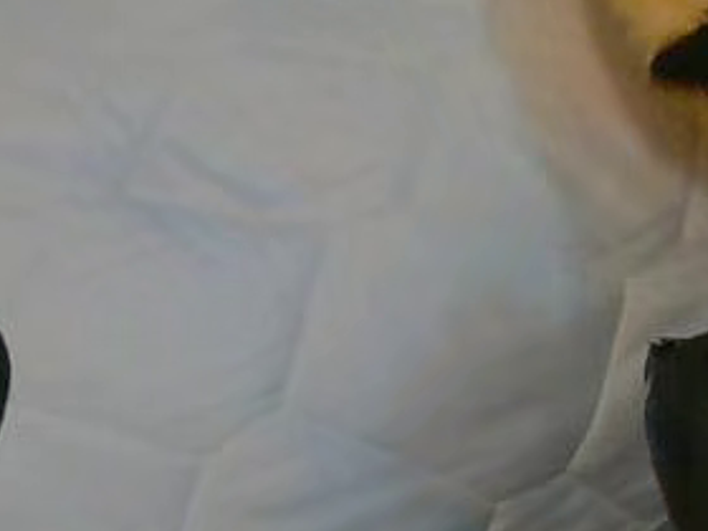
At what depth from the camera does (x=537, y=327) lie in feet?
1.371

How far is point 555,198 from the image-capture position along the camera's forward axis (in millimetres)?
449

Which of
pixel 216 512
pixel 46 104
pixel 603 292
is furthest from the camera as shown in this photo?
pixel 46 104

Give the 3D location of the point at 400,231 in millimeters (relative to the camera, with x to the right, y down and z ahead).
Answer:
(18, -14, 432)

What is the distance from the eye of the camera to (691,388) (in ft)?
0.320

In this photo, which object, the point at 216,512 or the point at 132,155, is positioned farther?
the point at 132,155

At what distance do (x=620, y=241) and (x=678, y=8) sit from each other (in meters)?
0.129

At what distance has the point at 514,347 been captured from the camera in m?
0.412

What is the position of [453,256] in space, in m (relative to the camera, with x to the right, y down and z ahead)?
(0.039, -0.003, 0.426)

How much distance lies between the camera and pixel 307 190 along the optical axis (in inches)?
17.64

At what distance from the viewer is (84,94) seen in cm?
50.1

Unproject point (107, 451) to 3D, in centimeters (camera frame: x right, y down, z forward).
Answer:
(-8.8, 6.7, 36.5)

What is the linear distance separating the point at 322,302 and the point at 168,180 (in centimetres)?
9.9

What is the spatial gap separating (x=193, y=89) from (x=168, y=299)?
0.135 meters

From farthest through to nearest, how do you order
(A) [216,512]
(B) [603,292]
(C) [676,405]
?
(B) [603,292] → (A) [216,512] → (C) [676,405]

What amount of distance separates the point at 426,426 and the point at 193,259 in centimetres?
11.6

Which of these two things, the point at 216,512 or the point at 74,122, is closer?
the point at 216,512

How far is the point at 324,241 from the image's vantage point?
1.405 feet

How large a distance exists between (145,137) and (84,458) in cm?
17.3

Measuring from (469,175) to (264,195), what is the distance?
0.088m

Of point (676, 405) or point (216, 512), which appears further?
point (216, 512)

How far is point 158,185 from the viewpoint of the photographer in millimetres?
454

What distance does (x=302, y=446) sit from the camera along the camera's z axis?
37.5cm
